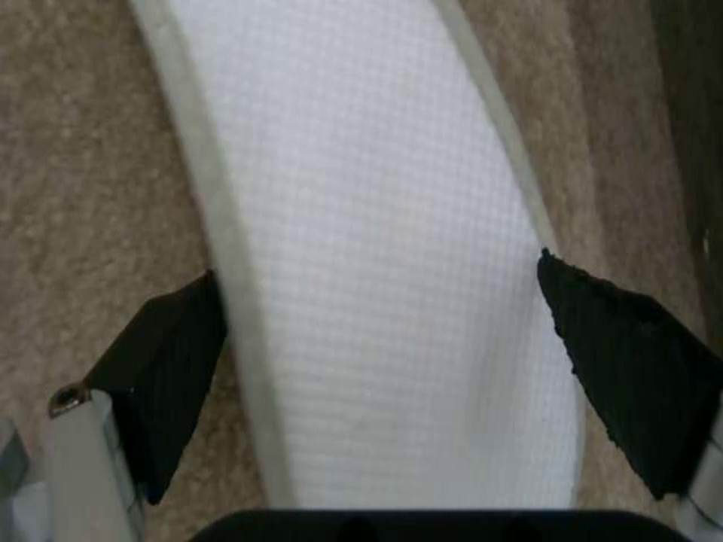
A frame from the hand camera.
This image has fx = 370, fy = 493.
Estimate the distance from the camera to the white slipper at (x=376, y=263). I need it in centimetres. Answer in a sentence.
From where the picture was taken, the white slipper at (x=376, y=263) is about 12.8 cm away.
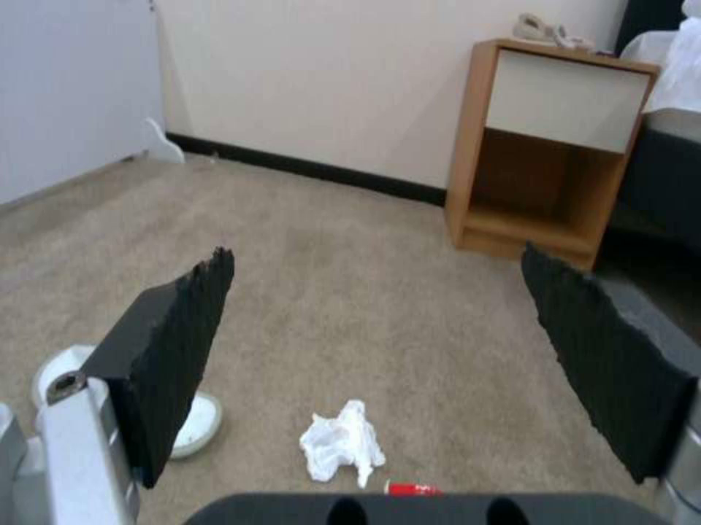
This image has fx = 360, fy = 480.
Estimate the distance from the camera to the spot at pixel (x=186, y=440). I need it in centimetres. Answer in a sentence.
From where the picture was taken, the spot at pixel (x=186, y=440) is about 45.5 cm away.
